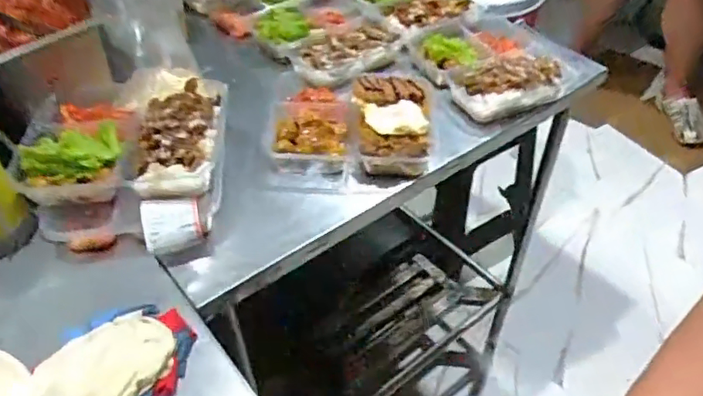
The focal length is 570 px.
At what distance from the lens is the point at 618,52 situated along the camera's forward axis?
177.1 centimetres

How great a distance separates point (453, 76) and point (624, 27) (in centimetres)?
116.9

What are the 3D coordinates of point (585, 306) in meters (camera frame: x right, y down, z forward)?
(0.677, 0.314, 1.637)

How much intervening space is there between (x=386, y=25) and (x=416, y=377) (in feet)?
2.693

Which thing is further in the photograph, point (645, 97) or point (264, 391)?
point (645, 97)

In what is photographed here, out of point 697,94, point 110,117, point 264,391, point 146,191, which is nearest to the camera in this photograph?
point 146,191

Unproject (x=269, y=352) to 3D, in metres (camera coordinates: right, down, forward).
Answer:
(-0.175, 0.332, 1.218)

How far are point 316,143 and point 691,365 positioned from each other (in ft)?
1.584

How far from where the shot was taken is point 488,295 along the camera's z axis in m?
1.287

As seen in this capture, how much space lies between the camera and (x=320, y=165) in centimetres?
68.7

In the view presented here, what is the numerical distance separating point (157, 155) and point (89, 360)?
0.695 ft

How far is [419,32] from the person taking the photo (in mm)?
886

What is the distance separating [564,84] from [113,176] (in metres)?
0.599

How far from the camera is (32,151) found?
59.1 centimetres

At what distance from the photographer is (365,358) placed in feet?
4.182

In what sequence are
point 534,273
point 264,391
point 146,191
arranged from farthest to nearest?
1. point 534,273
2. point 264,391
3. point 146,191

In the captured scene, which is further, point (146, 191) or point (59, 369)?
point (146, 191)

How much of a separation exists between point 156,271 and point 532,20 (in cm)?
89.4

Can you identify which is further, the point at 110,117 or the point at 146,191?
the point at 110,117

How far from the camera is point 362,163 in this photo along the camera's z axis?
677 millimetres

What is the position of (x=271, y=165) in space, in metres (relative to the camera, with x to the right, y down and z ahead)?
(-0.100, -0.040, 0.708)

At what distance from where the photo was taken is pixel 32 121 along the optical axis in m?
0.609

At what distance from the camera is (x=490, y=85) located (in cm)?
77.2
